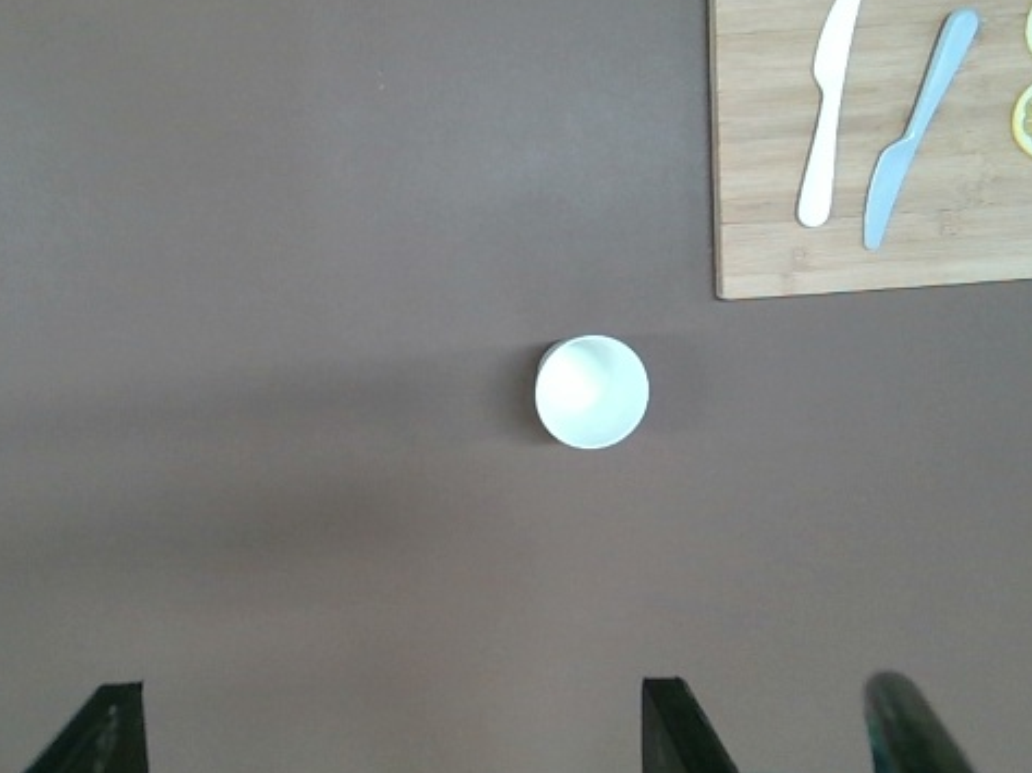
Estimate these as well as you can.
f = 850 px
(1) Estimate depth: the cutting board.
Solution: 0.610 metres
(2) What gripper opening do I need for the white cup at (591, 377)?
Solution: 0.075 metres
